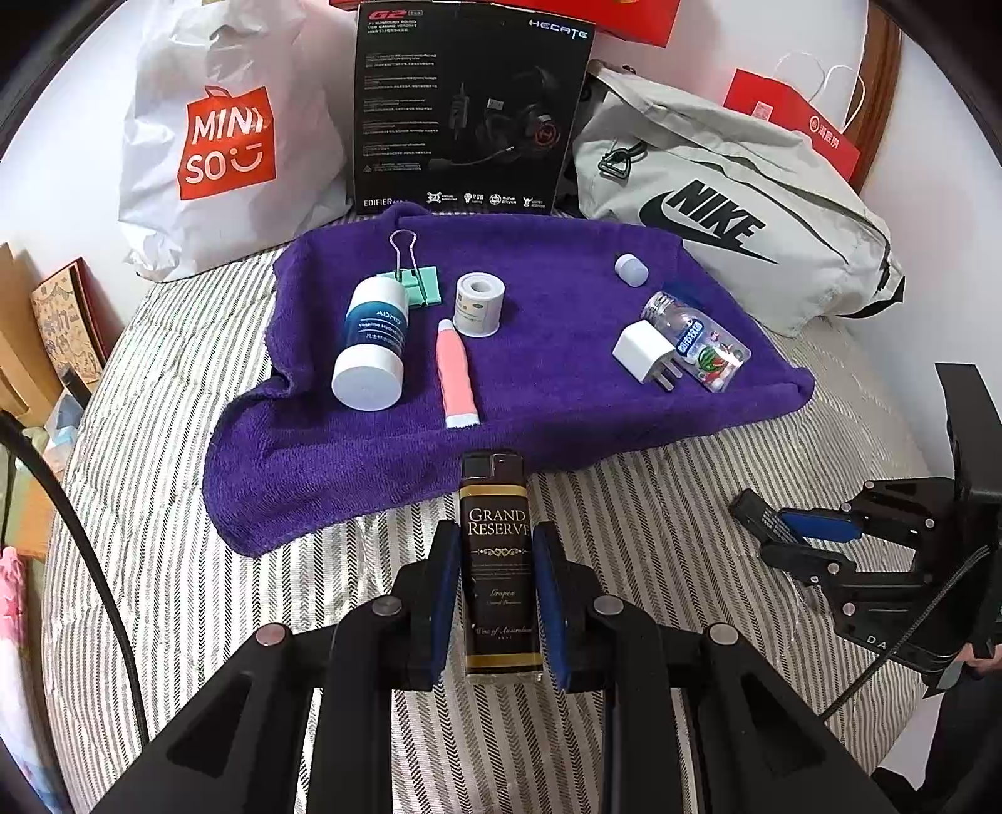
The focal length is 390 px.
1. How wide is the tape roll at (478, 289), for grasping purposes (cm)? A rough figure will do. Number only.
3
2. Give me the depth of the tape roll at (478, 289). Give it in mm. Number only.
226
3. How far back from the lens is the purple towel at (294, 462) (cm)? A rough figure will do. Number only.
13
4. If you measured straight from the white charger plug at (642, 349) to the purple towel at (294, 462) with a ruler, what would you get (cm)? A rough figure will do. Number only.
20
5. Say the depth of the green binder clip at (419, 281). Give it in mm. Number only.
237
